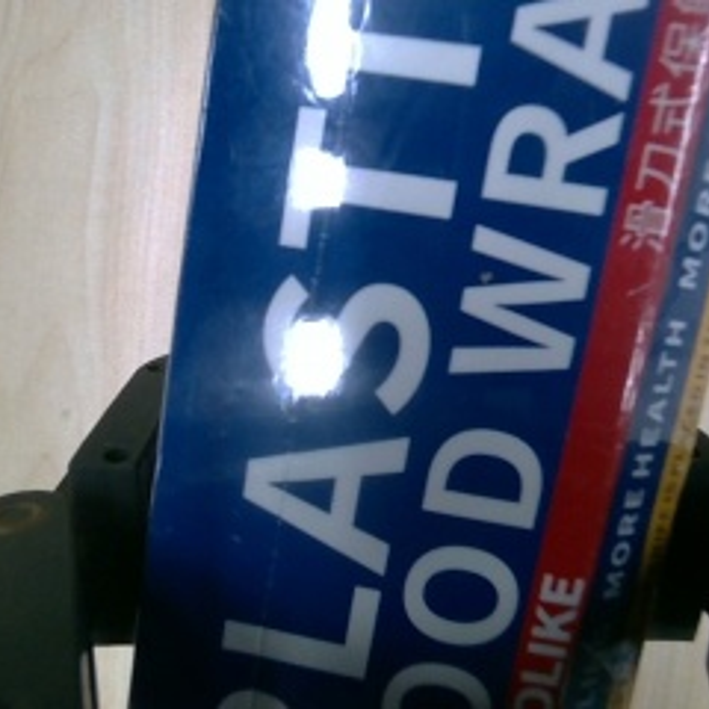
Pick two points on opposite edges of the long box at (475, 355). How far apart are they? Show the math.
Physical span: about 4.9 cm
Opposite edges: (179, 316), (704, 386)
Span in pixels = sqrt((704 - 179)^2 + (386 - 316)^2) = 530 px
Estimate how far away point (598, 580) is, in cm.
6.0
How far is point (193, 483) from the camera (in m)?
0.06
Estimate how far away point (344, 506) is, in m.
0.06
